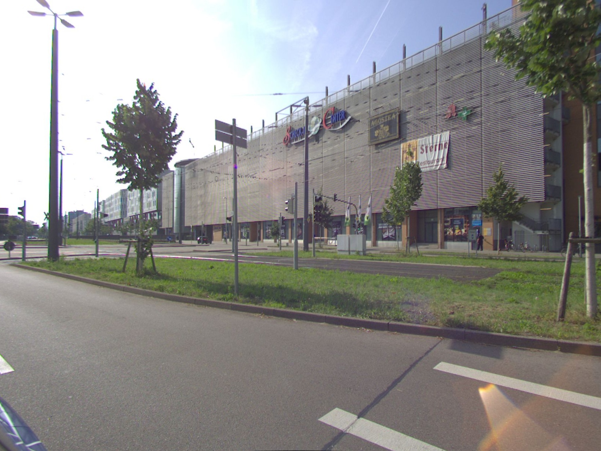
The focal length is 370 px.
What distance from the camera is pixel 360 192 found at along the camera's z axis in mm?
53149

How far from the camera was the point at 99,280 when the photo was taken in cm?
1060

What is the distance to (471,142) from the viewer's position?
40.3 meters

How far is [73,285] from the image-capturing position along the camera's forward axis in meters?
10.4

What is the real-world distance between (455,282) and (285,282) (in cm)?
473

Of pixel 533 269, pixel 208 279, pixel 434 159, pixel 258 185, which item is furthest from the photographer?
pixel 258 185

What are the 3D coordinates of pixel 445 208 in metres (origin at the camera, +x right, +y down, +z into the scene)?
(16.69, -1.88, 43.20)

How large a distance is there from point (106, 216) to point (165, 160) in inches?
621

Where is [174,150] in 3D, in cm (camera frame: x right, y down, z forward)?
(-404, -233, 1204)

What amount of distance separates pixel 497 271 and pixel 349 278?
7.23 meters

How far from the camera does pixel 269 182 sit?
75707 mm

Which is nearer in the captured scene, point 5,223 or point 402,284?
point 402,284

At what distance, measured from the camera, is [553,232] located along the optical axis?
115 feet

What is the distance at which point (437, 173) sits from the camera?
4371 cm

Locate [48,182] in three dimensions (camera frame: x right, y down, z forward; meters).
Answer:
(-12.30, -2.05, 18.30)

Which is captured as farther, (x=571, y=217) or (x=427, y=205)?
(x=427, y=205)

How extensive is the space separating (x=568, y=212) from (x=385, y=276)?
115 feet

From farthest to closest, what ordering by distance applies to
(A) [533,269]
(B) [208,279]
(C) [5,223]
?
(C) [5,223]
(A) [533,269]
(B) [208,279]

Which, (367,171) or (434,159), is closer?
(434,159)

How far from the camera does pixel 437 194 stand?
43305 millimetres

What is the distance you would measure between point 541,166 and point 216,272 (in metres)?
33.2

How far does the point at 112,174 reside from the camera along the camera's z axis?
1170cm

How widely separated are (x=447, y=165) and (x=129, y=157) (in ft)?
126
